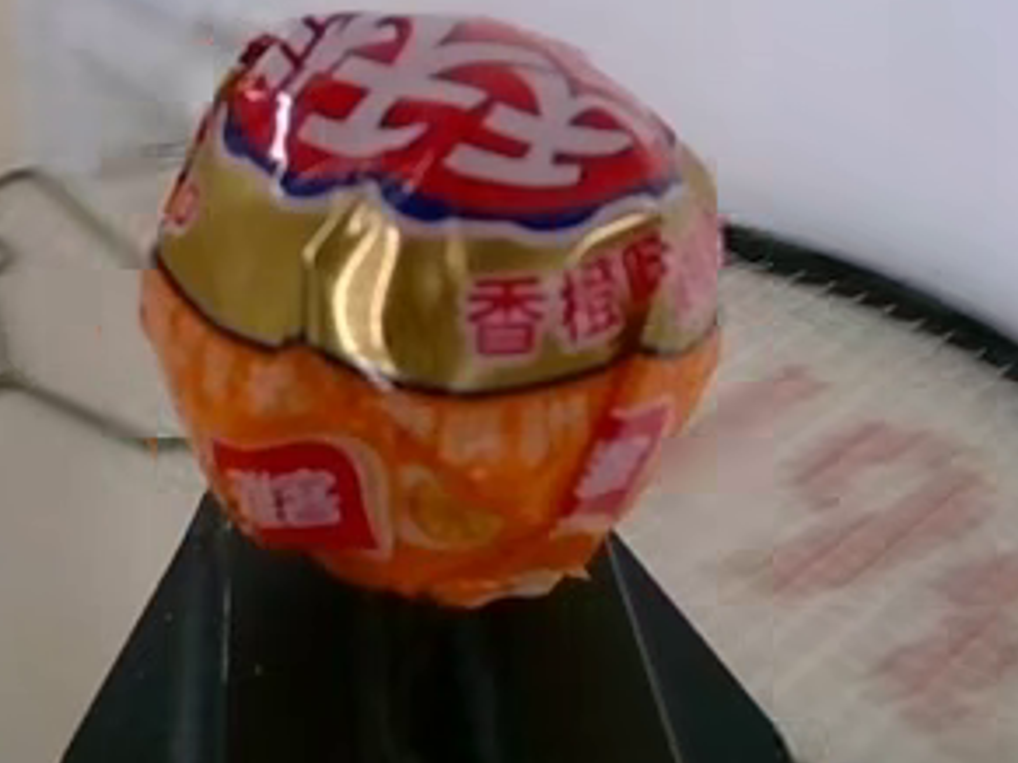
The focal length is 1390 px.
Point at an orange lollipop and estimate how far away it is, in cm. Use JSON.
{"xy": [432, 309], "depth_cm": 6.1}
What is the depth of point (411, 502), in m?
0.06
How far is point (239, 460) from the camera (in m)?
0.07
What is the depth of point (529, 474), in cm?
6.3
